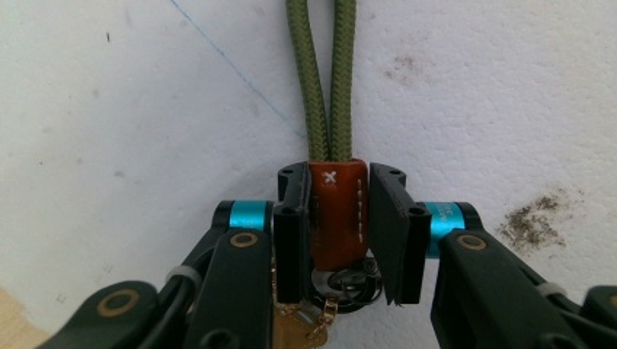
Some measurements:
How far is the spot at (258, 169) from me, looking through this camera in cm? Number only. 11.5
Which is closest to the camera between the spot at (294, 281) and the spot at (245, 188)? spot at (294, 281)
Less than 20 centimeters between the lens and the spot at (562, 73)? Write 1 for yes and 0 for no. 1
How far is the spot at (440, 47) from me, looking through this camera in cm? Number only. 10.5
